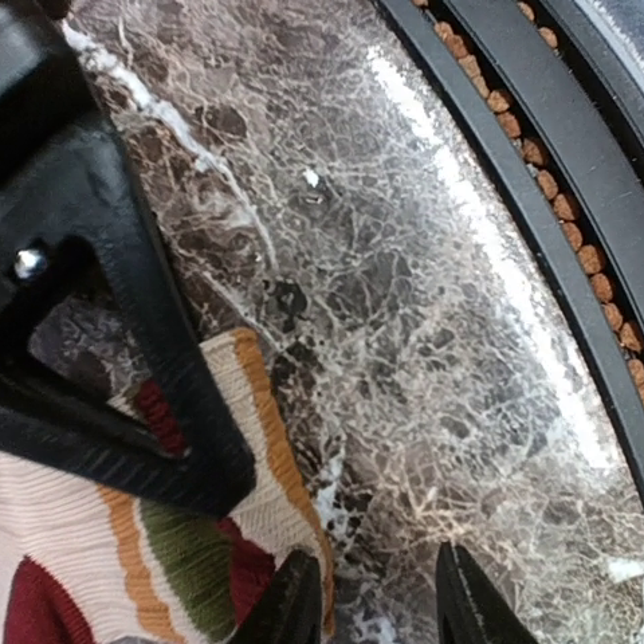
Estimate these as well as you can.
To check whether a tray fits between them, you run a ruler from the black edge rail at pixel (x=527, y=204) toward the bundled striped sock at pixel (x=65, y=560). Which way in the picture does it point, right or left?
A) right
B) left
B
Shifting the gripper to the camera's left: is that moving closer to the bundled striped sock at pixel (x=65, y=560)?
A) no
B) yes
B
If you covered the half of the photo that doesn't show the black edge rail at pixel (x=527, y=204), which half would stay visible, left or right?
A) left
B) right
B
